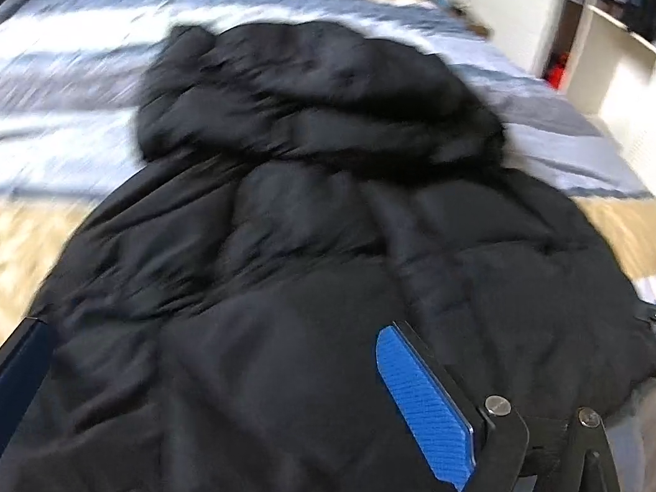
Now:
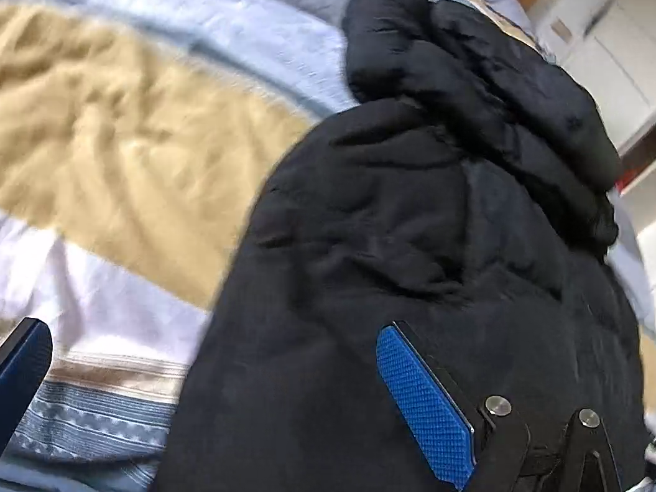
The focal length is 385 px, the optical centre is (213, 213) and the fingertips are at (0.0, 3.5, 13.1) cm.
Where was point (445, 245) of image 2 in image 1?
[190, 266]
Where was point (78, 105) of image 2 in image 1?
out of view
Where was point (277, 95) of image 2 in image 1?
[72, 204]
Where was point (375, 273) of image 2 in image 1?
[109, 315]
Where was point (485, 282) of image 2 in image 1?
[234, 282]
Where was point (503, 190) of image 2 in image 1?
[276, 185]
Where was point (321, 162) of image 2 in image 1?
[73, 247]
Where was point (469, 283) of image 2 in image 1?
[214, 290]
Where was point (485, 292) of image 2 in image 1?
[230, 291]
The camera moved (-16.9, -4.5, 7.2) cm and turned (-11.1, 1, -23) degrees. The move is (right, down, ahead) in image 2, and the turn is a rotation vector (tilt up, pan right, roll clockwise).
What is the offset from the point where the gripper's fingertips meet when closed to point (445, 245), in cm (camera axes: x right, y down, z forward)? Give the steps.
Match in image 1: (190, 266)
Lens distortion: too large to triangulate
Estimated depth: about 20.6 cm
Right of the camera: about 14.4 cm
Down from the camera: about 2.0 cm
From the fingertips = (right, down, depth) - fingertips = (14.4, 2.0, 20.6) - (0.0, 3.5, 13.1) = (14.4, -1.5, 7.5) cm
Between the fingers? no
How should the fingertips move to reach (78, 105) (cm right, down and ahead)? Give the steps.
Match in image 1: out of view, so can't triangulate
Estimated depth: about 23.7 cm
Right of the camera: about -9.0 cm
Down from the camera: about -7.2 cm
From the fingertips = (right, down, depth) - fingertips = (-9.0, -7.2, 23.7) - (0.0, 3.5, 13.1) = (-9.0, -10.7, 10.6) cm
Between the fingers? no
